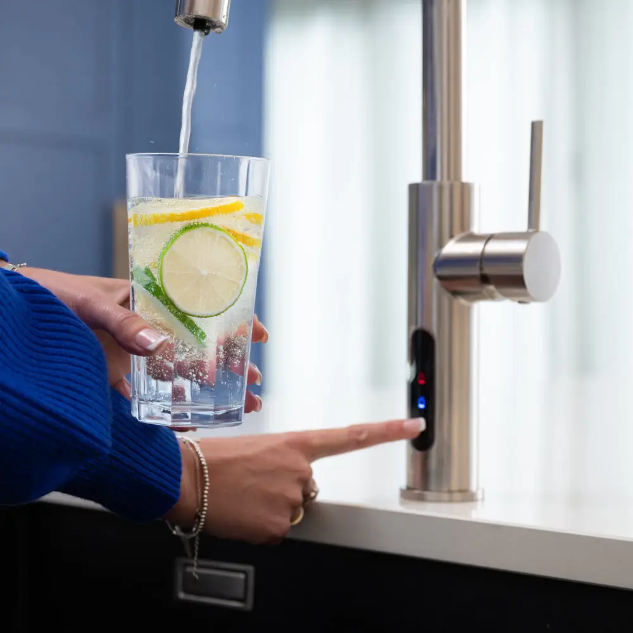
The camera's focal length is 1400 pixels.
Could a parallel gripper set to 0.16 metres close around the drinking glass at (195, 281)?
Yes.
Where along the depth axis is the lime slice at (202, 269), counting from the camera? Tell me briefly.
Somewhere near 0.736 metres.
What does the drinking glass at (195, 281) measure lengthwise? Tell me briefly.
0.145 metres or so.
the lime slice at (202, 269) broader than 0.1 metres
No.
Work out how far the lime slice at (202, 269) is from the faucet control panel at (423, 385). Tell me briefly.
Just about 0.239 metres.
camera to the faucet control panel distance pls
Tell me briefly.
Roughly 0.924 metres from the viewpoint.
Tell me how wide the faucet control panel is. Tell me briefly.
Around 0.017 metres, I'd say.
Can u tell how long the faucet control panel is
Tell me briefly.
Estimated 0.080 metres.
